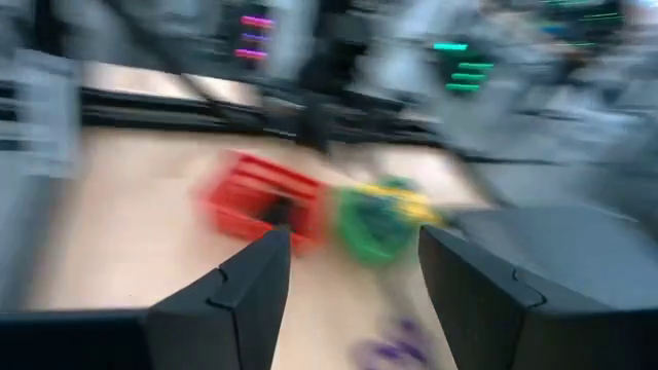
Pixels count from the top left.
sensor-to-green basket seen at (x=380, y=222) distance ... 45.4cm.
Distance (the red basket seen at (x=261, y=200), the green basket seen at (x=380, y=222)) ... 17.5cm.
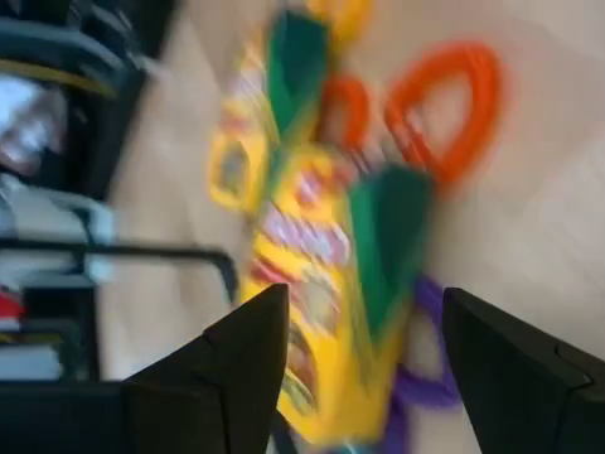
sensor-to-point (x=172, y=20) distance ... 45.5cm.
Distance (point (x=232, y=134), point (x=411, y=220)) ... 12.4cm.
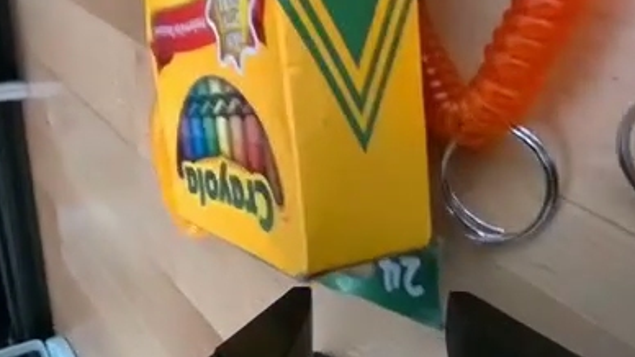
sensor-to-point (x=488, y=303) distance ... 9.4cm.
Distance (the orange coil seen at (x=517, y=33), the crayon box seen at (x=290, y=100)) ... 3.7cm.
